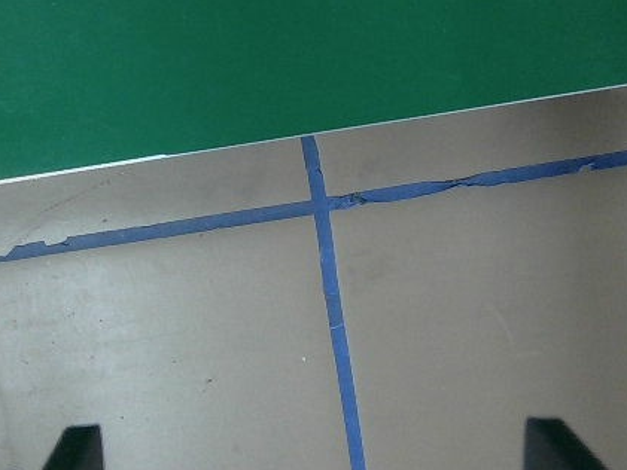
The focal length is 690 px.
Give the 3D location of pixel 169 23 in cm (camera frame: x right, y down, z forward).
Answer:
(-8.2, -12.0, 37.9)

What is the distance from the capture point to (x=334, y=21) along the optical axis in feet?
1.26

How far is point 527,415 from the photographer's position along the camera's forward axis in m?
0.51

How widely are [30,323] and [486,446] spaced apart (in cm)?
33.2

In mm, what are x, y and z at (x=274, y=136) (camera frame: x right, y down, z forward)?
(-22, -57, 390)

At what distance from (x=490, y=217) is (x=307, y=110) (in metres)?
0.16

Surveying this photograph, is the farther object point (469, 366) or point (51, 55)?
point (469, 366)

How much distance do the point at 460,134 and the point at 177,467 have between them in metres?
0.31

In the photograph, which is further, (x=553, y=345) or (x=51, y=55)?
(x=553, y=345)

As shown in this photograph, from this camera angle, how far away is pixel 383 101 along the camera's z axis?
15.34 inches

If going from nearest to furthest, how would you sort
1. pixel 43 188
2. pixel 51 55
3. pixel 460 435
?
1. pixel 51 55
2. pixel 43 188
3. pixel 460 435

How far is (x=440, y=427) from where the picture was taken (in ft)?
1.65

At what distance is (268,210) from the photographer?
1.546ft

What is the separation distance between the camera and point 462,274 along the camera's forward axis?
0.48 metres

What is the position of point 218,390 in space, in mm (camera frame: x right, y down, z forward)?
(-68, 110, 491)

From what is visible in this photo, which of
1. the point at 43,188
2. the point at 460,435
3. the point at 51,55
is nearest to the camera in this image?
the point at 51,55

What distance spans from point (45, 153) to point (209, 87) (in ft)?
0.34

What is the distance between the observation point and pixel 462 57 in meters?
0.39

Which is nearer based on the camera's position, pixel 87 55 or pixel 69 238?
pixel 87 55

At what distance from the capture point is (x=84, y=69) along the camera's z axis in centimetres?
38.0

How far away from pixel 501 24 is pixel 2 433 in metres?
0.43

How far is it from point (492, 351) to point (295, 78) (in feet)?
0.79

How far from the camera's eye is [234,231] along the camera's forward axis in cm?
47.3
